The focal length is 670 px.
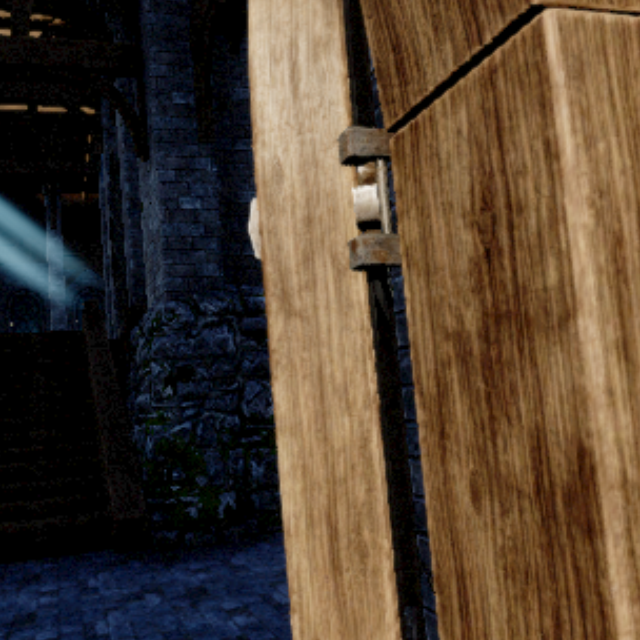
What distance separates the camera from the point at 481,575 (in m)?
1.03

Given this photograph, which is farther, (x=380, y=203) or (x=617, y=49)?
(x=380, y=203)

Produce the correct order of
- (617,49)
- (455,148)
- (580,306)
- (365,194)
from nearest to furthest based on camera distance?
(580,306), (617,49), (455,148), (365,194)

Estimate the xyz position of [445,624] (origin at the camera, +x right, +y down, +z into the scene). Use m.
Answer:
(0.20, 0.51, 1.13)

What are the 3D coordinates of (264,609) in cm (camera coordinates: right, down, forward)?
(-48, 237, 542)

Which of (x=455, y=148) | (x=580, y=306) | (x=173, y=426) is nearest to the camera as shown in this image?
(x=580, y=306)

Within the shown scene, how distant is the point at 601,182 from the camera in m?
0.86

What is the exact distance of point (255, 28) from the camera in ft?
4.58

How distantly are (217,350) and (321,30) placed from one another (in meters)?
7.49

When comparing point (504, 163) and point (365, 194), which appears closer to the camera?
point (504, 163)

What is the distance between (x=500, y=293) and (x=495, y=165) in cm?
18

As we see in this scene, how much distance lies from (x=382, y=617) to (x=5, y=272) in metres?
32.9

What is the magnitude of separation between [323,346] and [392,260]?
0.20 metres

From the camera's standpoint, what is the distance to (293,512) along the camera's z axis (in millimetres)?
1248

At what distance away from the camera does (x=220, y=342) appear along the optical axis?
8.70 m

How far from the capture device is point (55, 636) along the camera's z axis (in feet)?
16.3

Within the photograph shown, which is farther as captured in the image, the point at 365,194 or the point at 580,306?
the point at 365,194

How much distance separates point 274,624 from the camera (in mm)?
5052

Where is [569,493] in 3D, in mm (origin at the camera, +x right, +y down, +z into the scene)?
(300, 215, 857)

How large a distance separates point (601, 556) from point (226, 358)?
8.06 metres

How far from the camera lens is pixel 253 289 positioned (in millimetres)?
9365

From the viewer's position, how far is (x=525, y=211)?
91 cm

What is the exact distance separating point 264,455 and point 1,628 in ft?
12.9
